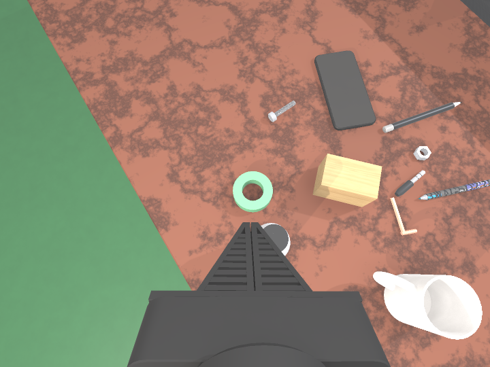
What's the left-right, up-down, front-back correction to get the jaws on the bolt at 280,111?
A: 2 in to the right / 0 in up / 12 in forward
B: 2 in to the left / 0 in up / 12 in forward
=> A
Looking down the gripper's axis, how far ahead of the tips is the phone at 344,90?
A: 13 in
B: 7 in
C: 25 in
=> A
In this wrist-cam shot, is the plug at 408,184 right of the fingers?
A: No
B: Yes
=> B
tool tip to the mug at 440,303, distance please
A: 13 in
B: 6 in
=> A
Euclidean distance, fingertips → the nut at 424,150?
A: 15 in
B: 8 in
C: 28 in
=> A
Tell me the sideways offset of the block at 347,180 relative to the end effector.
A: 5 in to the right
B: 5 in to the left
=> A
